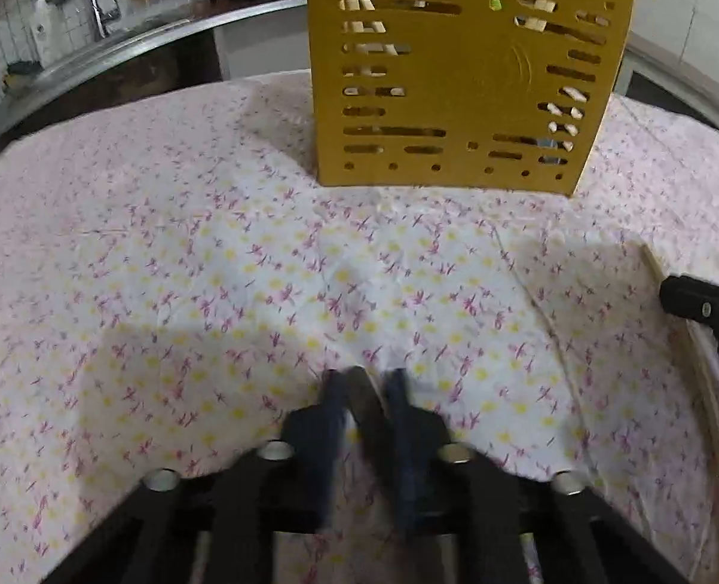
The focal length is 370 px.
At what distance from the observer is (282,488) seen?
7.0 centimetres

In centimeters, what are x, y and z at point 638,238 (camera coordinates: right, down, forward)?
(16.5, -3.2, 17.2)

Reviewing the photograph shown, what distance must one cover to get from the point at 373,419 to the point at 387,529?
0.037 meters

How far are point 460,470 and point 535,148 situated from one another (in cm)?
16.7

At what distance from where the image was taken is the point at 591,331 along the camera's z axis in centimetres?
13.6

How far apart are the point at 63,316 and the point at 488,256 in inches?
8.14

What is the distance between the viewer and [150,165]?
20.6 cm

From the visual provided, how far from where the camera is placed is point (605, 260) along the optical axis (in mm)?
161

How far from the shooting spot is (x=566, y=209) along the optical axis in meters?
0.182

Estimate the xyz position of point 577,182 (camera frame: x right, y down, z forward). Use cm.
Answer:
(13.0, -6.6, 18.6)

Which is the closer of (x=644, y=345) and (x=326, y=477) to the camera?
(x=326, y=477)

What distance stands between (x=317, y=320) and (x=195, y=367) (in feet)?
0.165

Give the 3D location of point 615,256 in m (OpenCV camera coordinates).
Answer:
(0.136, -0.019, 0.163)

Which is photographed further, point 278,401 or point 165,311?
point 165,311

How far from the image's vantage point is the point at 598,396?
118mm

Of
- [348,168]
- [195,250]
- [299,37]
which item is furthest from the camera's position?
[299,37]

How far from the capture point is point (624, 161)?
0.223m

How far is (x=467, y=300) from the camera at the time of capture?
14.5 centimetres

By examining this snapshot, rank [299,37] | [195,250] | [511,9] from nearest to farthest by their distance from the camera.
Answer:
[511,9], [195,250], [299,37]

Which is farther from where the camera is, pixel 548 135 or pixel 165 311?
pixel 548 135

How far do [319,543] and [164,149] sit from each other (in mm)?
247

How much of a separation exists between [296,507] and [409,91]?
0.161 m

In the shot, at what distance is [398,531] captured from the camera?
95 mm
